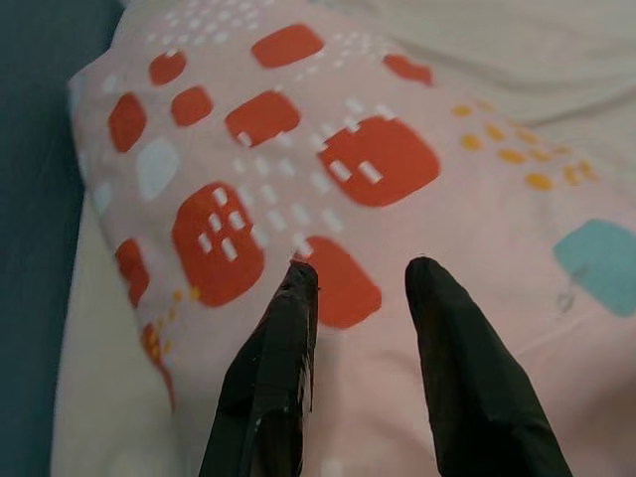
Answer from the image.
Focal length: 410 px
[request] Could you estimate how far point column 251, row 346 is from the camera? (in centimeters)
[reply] 7.5 cm, roughly.
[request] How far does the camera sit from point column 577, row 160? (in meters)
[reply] It's roughly 0.233 m from the lens.
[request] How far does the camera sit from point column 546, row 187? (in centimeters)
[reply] I'd say 21.5 cm.
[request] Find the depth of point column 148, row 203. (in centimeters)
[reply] The camera is 28.5 cm from point column 148, row 203.
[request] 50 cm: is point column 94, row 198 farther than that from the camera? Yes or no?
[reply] No
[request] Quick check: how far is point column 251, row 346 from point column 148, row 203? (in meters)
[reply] They're about 0.240 m apart.
